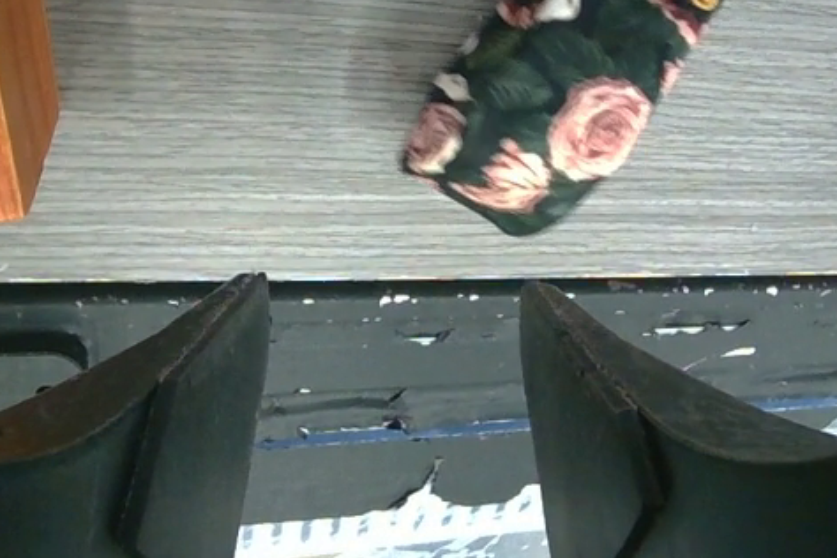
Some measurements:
Query: What distance is the fabric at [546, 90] from the robot's fingertips?
[A] 0.038 metres [B] 0.064 metres [C] 0.110 metres
Result: B
